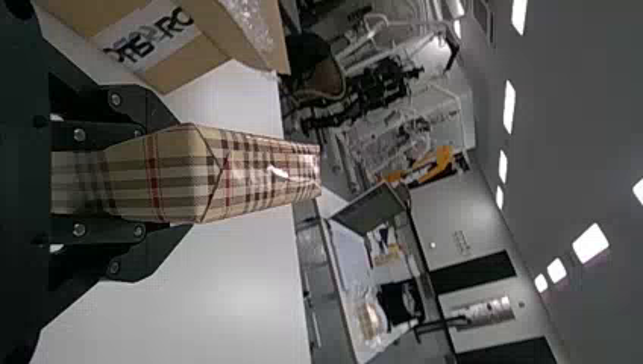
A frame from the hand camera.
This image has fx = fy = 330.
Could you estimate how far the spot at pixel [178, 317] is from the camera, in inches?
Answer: about 11.9in
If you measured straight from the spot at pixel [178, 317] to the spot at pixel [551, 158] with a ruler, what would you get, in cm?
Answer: about 543.1cm
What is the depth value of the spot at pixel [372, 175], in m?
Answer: about 5.995m
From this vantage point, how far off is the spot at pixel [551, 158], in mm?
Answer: about 4596mm
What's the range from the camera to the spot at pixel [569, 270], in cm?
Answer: about 546.9cm
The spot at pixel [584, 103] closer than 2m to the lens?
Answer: no
